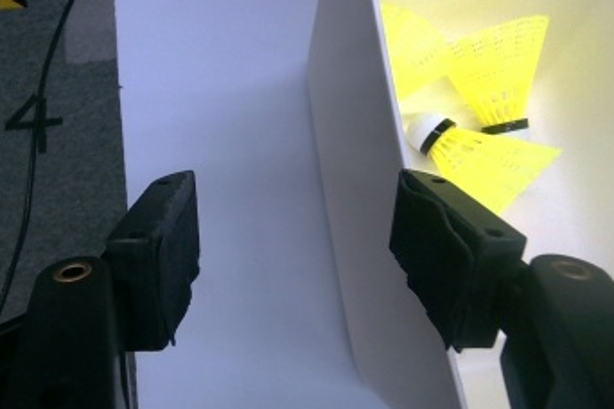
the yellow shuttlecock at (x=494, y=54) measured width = 50 millimeters
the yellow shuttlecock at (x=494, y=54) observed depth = 234 millimeters
